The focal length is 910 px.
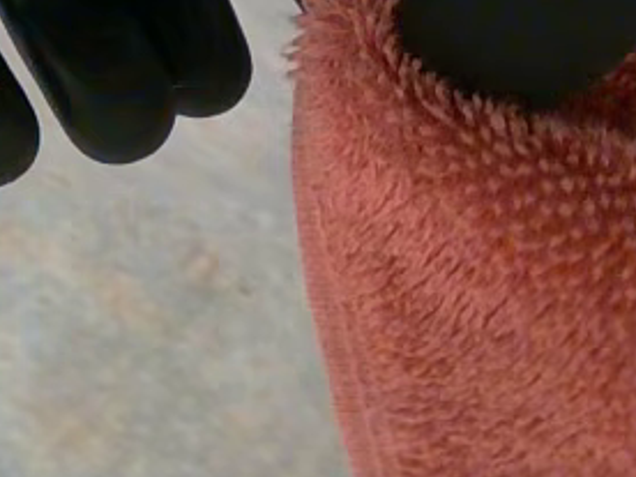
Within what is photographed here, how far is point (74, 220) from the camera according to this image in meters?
0.620

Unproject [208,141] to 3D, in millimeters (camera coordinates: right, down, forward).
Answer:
(-77, -68, 630)

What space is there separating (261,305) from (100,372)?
0.395 feet

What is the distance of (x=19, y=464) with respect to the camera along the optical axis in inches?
24.16

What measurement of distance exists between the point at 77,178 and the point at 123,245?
5.7 centimetres

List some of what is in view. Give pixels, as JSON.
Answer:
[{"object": "towel", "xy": [632, 392]}]

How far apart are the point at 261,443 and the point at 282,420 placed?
2.1cm

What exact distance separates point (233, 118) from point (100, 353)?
7.40 inches

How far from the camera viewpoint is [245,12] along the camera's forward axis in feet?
2.080

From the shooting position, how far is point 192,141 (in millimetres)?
629

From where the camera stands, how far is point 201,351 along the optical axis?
0.626 metres

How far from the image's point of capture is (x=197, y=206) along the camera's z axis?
0.628m

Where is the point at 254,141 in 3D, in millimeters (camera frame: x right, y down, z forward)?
(-45, -68, 633)

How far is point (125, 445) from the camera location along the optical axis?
24.42 inches

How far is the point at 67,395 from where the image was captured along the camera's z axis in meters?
0.617
